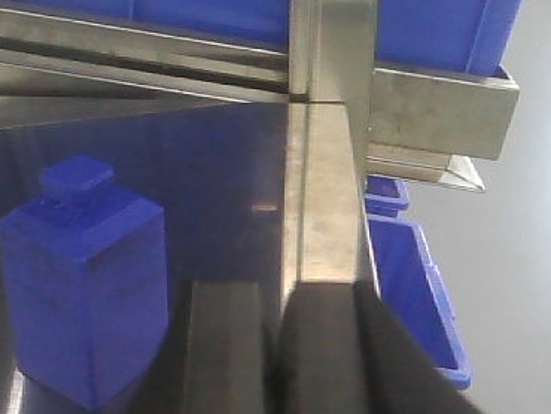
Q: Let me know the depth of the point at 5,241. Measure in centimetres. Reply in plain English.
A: The image puts the point at 5,241 at a depth of 27.3 cm.
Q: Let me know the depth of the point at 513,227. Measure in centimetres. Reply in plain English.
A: The image puts the point at 513,227 at a depth of 154.0 cm.
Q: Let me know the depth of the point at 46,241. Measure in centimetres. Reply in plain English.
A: The image puts the point at 46,241 at a depth of 26.1 cm.
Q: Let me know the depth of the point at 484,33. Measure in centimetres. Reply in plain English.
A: The image puts the point at 484,33 at a depth of 58.8 cm.
